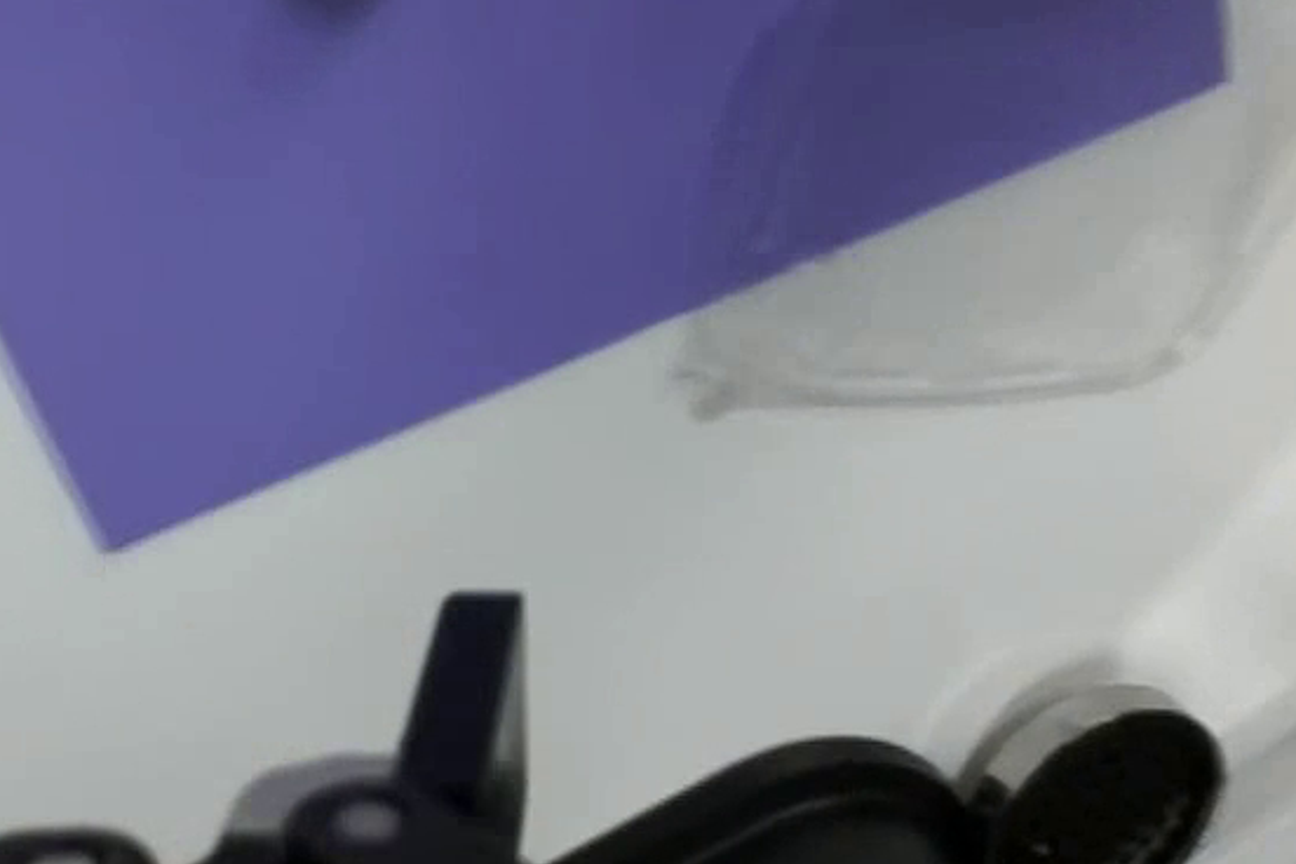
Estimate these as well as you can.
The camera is 15.1 in above the table.
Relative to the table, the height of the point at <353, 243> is 0.0 in.
